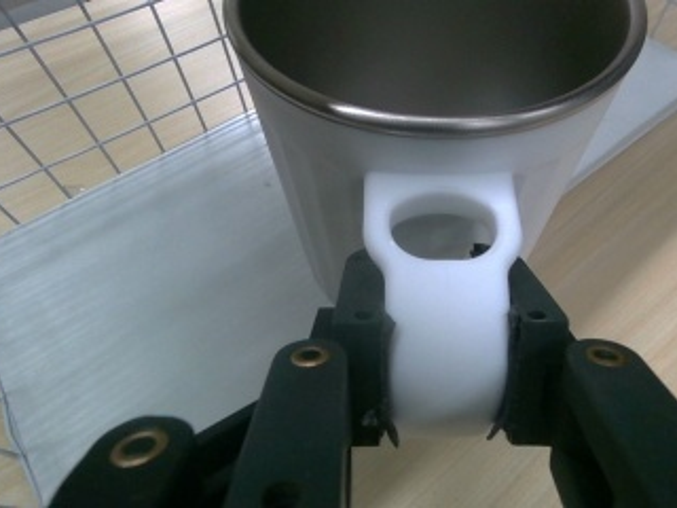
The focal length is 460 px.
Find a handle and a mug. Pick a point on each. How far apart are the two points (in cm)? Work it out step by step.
Handle: at (445, 293), depth: about 8.0 cm
Mug: at (403, 136), depth: about 8.2 cm
Offset across the image: about 2.9 cm
Depth offset = 8.2 - 8.0 = 0.2 cm
Straight-line distance = sqrt(offset across the image^2 + depth offset^2) = sqrt(2.9^2 + 0.2^2) = 2.9 cm
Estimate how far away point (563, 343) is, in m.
0.075
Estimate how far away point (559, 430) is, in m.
0.075
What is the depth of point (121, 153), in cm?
25.8
